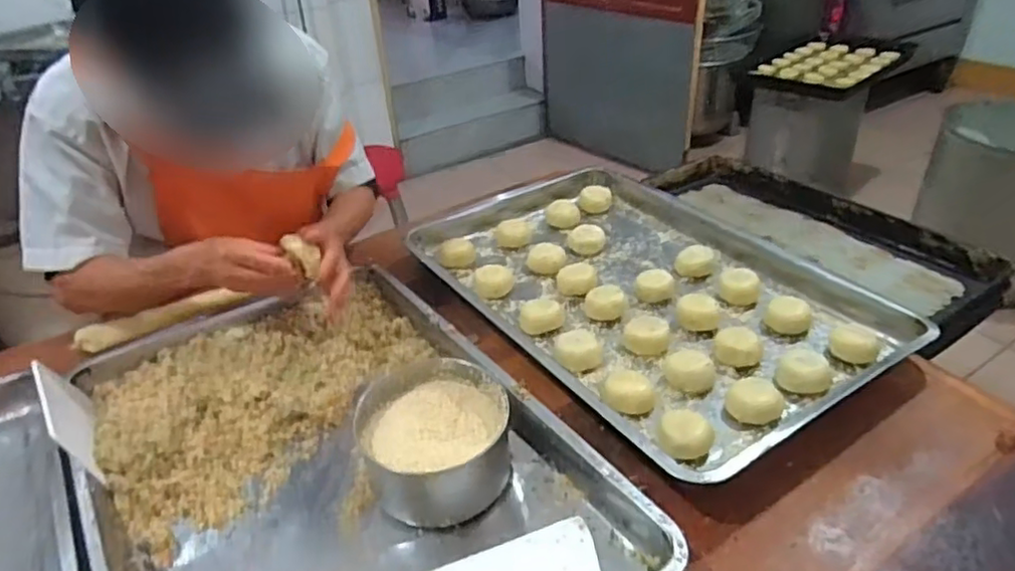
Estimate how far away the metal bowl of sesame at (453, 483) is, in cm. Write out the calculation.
Endpoints: (431, 358), (431, 528)
Real span: about 16.3 cm
Span in the image = 528 - 358 = 170 px
Focal length: about 660 px
Distance = focal length * real span / span in the image = 660 * 16.3 / 170 = 63.3 cm
